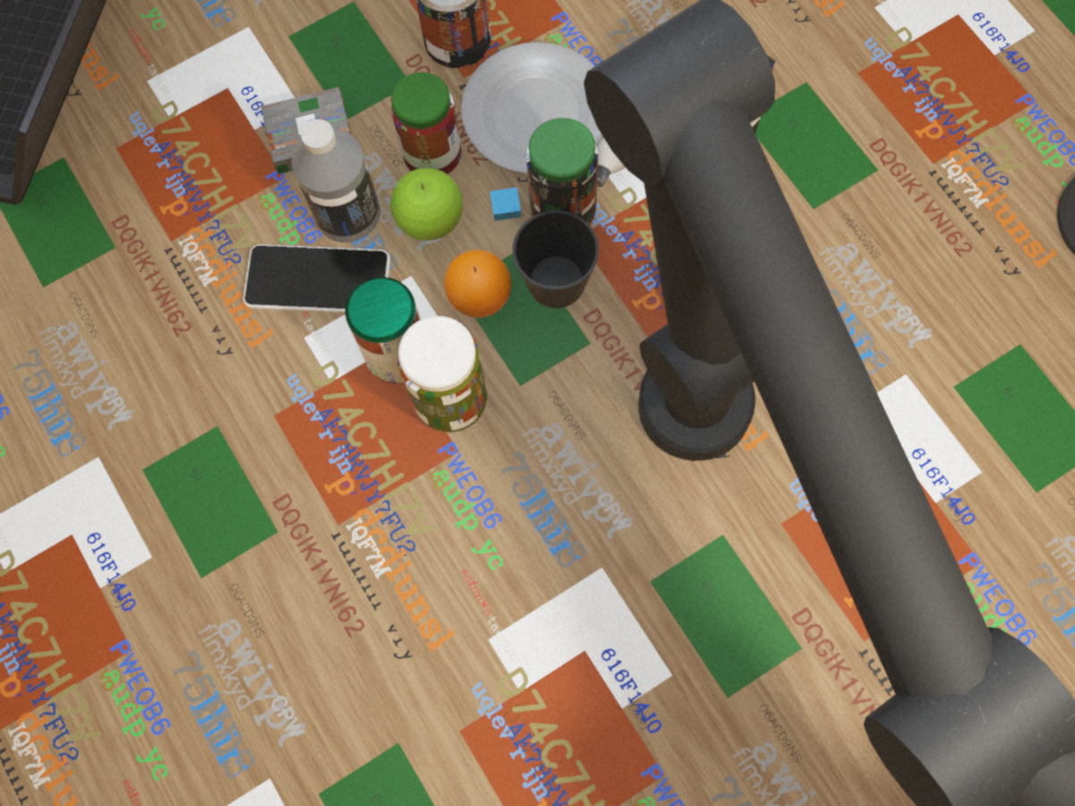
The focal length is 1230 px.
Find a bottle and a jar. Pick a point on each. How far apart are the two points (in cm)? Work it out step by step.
Bottle: pixel (336, 182), depth ≈ 117.4 cm
Jar: pixel (425, 123), depth ≈ 119.9 cm
Difference in the image plane ≈ 10.4 cm
Depth difference = 119.9 - 117.4 = 2.5 cm
Total distance = sqrt(difference in the image plane^2 + depth difference^2) = sqrt(10.4^2 + 2.5^2) = 10.7 cm
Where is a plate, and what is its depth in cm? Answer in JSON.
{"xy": [524, 98], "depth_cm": 132.8}
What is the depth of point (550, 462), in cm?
120.4
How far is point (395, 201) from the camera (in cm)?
123.6
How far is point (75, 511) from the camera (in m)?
1.202
